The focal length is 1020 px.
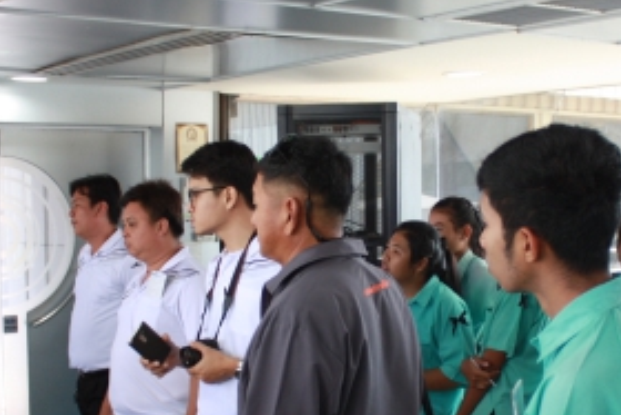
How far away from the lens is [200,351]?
2.94 metres

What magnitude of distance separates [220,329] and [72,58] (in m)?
2.63

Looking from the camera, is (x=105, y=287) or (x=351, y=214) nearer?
(x=105, y=287)

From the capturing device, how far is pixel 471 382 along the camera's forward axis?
4028 mm

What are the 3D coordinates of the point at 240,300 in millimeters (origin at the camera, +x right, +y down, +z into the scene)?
(-211, 284, 3094)

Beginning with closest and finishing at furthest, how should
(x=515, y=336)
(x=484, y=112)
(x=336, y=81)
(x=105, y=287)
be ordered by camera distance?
1. (x=515, y=336)
2. (x=105, y=287)
3. (x=336, y=81)
4. (x=484, y=112)

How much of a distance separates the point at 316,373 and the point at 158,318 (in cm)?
165

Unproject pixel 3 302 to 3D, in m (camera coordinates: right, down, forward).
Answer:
(-1.83, 0.57, 6.16)

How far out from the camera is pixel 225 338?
3092 millimetres

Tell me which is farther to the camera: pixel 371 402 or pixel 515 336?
pixel 515 336

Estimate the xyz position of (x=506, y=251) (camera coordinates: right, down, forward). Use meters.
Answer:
(0.31, 0.07, 1.57)

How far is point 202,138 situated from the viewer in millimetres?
6701

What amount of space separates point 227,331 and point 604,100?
14.7 feet

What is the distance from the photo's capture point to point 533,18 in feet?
13.1

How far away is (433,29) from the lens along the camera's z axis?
4.31 meters

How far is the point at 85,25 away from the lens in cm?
426

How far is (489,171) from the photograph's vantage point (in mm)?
1577

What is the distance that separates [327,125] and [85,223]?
2.24 meters

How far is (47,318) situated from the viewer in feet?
20.6

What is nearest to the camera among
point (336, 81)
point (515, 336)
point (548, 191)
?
point (548, 191)

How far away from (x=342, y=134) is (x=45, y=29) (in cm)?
268

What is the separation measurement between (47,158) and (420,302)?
10.1ft

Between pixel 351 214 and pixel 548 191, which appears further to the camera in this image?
pixel 351 214
